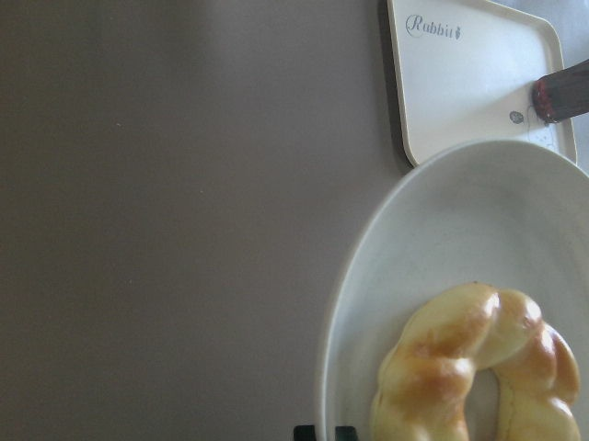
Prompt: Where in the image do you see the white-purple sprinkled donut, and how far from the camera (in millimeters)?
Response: can't see any white-purple sprinkled donut

Prompt: What distance separates point x=37, y=375 from the camera? Answer in millimeters.
Response: 272

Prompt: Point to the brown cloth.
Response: not in this picture

Prompt: How far are point x=219, y=179 and the donut located at x=478, y=367 from each other? Answer in millimeters.
Response: 236

